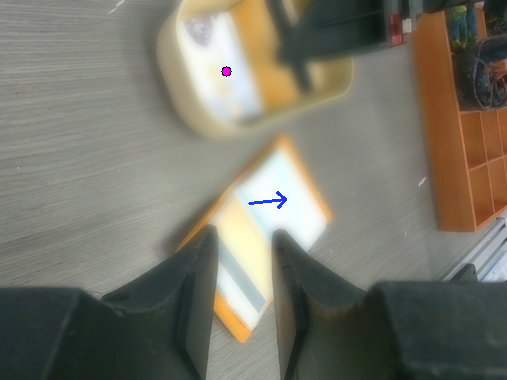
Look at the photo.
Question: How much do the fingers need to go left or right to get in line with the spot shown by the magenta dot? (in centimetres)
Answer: Looks like 1.6 cm left.

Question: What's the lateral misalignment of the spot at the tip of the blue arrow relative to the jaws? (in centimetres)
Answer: Looks like 3.6 cm right.

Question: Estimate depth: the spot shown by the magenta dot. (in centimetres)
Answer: 27.7 cm or so.

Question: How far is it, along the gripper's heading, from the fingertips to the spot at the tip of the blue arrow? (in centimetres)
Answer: 11.2 cm.

